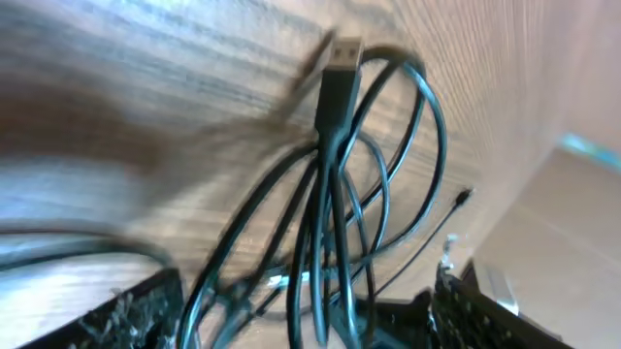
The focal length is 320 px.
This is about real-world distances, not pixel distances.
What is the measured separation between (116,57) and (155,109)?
18mm

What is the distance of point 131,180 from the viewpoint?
104mm

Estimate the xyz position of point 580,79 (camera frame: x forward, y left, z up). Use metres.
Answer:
(0.540, -0.466, 0.165)

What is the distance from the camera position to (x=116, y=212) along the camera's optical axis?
0.350 ft

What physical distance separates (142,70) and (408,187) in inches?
8.99

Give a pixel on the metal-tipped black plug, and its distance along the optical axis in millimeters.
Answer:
(339, 72), 116 millimeters

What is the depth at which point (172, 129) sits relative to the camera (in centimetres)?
10.4

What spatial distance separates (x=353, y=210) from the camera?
0.216m

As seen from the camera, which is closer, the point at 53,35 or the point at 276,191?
the point at 53,35

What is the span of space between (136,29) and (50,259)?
0.254 feet

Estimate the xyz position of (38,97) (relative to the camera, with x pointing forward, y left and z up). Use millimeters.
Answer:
(77, 67, 19)

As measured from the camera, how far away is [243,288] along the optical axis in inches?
7.22

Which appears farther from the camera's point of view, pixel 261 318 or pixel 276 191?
pixel 261 318

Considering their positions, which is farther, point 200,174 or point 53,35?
point 200,174

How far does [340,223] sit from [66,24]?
0.326 feet

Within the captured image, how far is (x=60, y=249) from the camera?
0.330 ft

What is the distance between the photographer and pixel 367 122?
178 mm

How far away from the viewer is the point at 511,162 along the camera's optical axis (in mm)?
522
